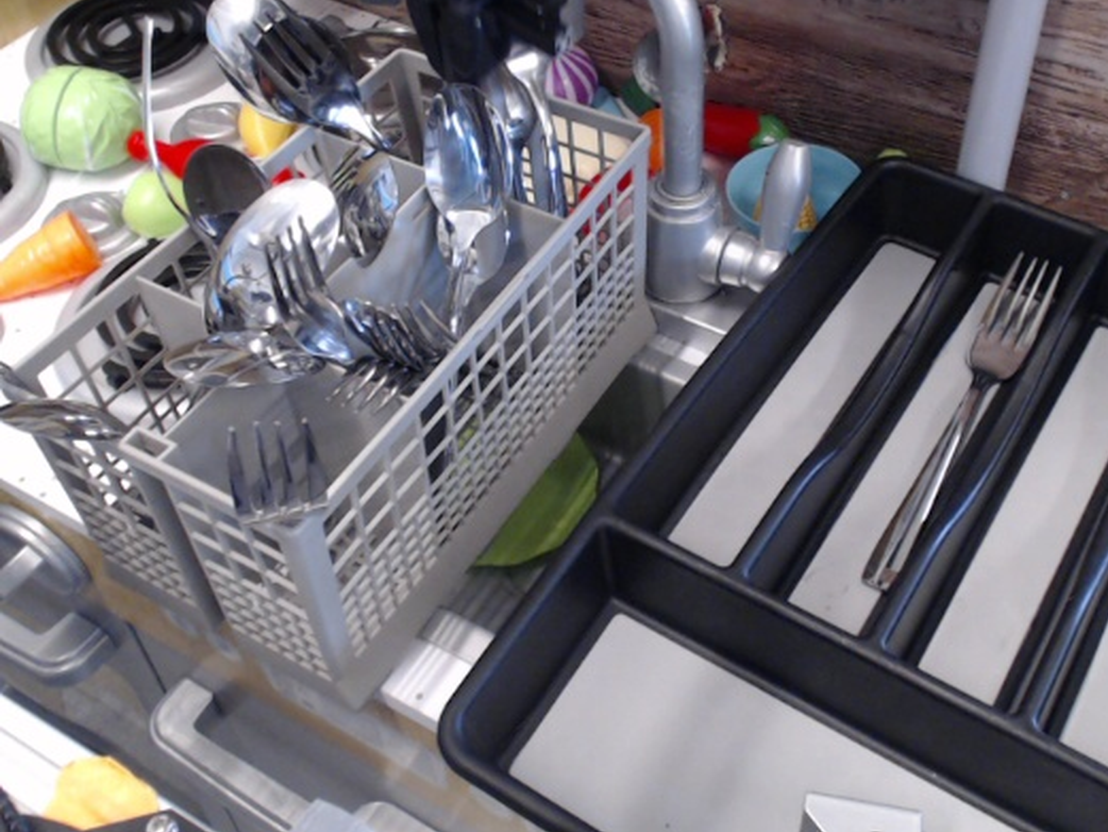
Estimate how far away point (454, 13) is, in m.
0.497
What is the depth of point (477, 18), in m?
0.493
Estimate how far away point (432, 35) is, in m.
0.521
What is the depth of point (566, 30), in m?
0.494
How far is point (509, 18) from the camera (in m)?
0.496
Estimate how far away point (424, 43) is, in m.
0.527
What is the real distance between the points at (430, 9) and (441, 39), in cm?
2.0
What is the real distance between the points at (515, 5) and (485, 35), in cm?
1.7
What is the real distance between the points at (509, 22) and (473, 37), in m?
0.016
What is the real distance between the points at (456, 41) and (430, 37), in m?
0.015
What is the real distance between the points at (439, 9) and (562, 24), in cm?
5.6
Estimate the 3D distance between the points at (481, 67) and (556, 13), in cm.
5.1
